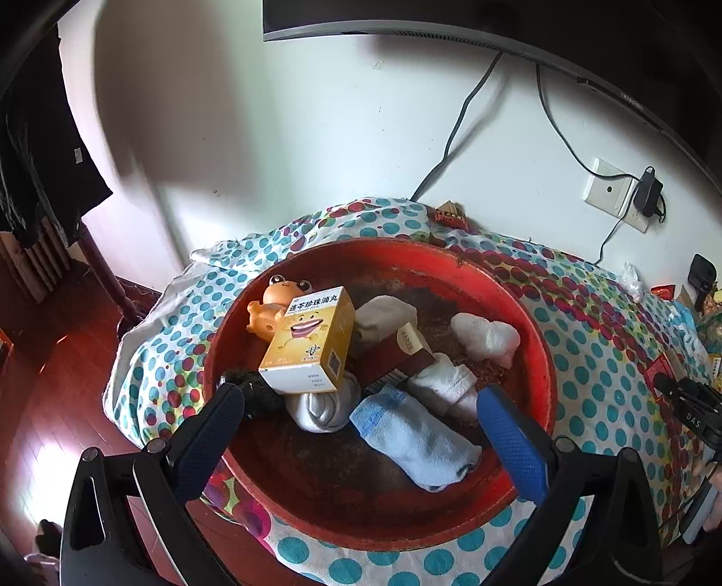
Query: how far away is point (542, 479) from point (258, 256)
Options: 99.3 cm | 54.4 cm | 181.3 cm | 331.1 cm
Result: 54.4 cm
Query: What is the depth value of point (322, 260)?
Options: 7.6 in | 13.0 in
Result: 13.0 in
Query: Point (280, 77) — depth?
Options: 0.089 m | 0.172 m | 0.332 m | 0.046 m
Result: 0.332 m
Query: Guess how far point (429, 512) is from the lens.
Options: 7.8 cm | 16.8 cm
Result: 16.8 cm
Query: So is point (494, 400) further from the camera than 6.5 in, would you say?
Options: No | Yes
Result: No
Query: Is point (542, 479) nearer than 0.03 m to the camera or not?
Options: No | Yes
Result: No
